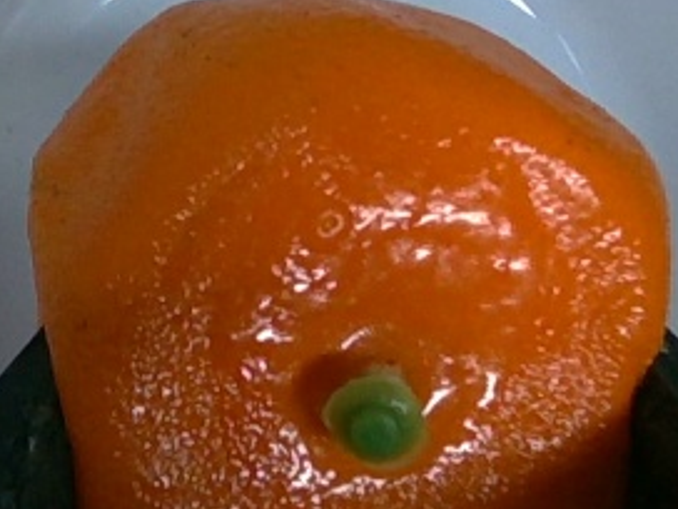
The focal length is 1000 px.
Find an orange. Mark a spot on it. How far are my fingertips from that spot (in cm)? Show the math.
Where the fingertips would meet: at (351, 330), depth ≈ 10.2 cm
Orange: at (355, 265), depth ≈ 7.9 cm
Forward = object depth - fingertip depth = 7.9 - 10.2 = -2.3 cm
Right of the fingertips ≈ -0.2 cm
Down from the fingertips ≈ -0.9 cm
Total distance = sqrt(forward^2 + right^2 + down^2) = sqrt((-2.3)^2 + (-0.2)^2 + (-0.9)^2) = 2.5 cm
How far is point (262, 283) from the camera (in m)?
0.078
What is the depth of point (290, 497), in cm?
7.9
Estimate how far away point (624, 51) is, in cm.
17.9
